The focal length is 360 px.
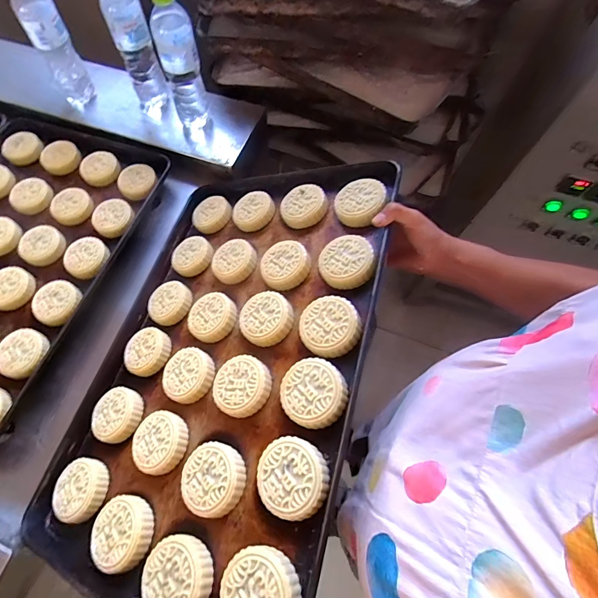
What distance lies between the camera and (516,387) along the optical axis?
11.16 inches

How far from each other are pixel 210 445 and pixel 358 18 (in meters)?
0.755

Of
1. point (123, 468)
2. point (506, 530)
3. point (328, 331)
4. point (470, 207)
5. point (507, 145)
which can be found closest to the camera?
point (506, 530)

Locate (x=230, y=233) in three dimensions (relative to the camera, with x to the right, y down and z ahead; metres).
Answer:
(-0.122, -0.116, 0.618)

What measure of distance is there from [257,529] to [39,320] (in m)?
0.455

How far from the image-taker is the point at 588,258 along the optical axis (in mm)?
992

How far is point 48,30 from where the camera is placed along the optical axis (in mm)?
575

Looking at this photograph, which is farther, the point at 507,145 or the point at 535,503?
the point at 507,145

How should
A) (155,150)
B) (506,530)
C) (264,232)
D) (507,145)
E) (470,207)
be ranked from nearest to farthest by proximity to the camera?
(506,530)
(264,232)
(155,150)
(507,145)
(470,207)

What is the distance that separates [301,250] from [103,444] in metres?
0.383

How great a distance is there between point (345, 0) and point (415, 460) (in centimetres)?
74.1

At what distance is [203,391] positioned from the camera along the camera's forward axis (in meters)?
0.472

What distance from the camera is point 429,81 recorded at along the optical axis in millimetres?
807

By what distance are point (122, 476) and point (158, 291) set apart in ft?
0.877

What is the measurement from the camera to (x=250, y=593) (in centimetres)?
32.5

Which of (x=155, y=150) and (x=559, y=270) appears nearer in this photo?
(x=559, y=270)

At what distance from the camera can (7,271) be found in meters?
0.572

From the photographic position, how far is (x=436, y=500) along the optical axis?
11.12 inches

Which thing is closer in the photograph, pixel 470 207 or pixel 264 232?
pixel 264 232

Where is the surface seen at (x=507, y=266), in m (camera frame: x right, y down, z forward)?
(0.256, -0.042, 0.465)

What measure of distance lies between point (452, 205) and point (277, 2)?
2.748 feet

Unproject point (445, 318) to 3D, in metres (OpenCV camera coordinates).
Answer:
(0.585, 0.073, 1.513)

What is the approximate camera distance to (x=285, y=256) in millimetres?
506
